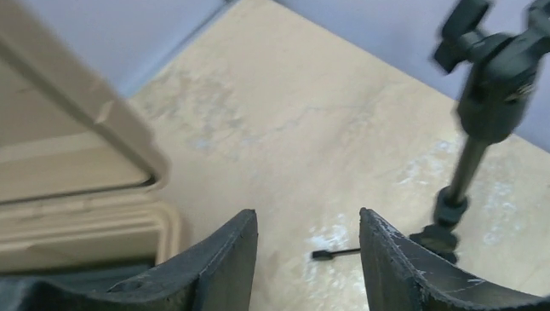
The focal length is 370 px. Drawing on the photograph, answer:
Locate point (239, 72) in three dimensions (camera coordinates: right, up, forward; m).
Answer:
(-0.047, 0.112, 0.518)

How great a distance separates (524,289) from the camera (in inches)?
12.05

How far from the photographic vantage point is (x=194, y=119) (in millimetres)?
502

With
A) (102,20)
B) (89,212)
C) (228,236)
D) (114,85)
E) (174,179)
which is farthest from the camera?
(114,85)

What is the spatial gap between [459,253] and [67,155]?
337mm

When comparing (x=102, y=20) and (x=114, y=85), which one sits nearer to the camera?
(x=102, y=20)

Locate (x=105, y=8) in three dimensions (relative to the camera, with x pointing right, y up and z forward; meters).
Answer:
(-0.216, 0.187, 0.502)

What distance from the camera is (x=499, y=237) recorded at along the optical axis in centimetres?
33.1

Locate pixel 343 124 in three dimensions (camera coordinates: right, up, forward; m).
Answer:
(0.082, 0.036, 0.435)

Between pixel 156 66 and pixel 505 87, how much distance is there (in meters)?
0.54

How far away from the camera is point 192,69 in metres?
0.55

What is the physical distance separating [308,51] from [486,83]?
408 millimetres

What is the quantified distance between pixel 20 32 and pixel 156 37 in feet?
1.45

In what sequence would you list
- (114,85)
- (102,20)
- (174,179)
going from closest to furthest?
(174,179), (102,20), (114,85)

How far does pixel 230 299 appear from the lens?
0.10 meters

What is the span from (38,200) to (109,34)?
325 millimetres

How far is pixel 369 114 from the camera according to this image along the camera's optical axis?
431 millimetres

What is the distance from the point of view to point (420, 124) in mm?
408

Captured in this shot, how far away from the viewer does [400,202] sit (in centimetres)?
37.4

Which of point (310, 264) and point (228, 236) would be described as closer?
point (228, 236)

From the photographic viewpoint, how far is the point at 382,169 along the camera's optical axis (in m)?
0.40

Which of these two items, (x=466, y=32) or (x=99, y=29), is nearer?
(x=466, y=32)

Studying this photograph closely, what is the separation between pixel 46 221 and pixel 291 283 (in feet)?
0.72
